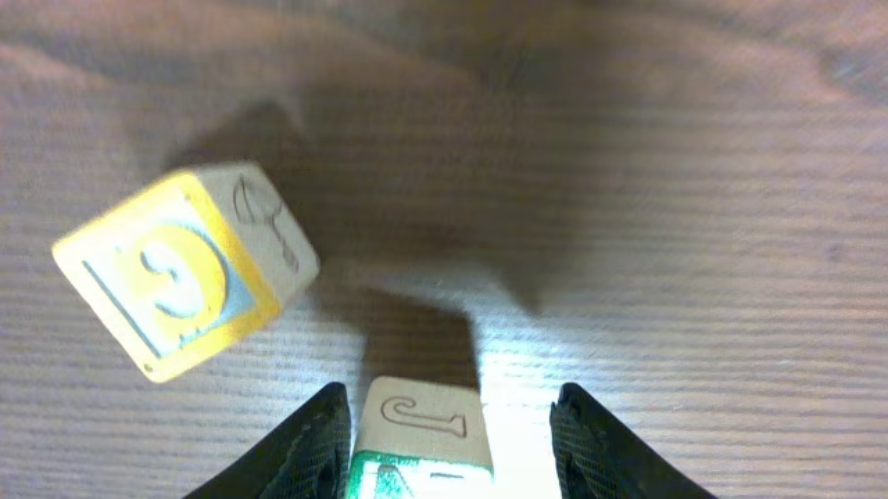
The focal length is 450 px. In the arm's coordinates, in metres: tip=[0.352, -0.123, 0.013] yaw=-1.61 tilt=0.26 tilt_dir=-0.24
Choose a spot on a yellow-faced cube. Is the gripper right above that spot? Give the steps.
Yellow-faced cube: at (186, 265)
Where the gripper would land: (439, 361)
Gap right in the picture ≈ -0.045 m
Gap up in the picture ≈ 0.033 m
Picture right, in the arm's axes = (cos(yaw), sin(yaw)) = (cos(-1.61), sin(-1.61)) = (-0.039, -0.999)
Picture up, in the arm's axes = (-sin(yaw), cos(yaw)) = (0.999, -0.039)
Move = gap right × picture right + gap up × picture up = -0.045 × (-0.039, -0.999) + 0.033 × (0.999, -0.039) = (0.035, 0.044) m
New position = tip + move = (0.352, -0.123) + (0.035, 0.044) = (0.387, -0.079) m
Length of the move = √(0.035² + 0.044²) = 0.056 m
Lined up (within 0.02 m)? 0.056 ≥ 0.02, so no
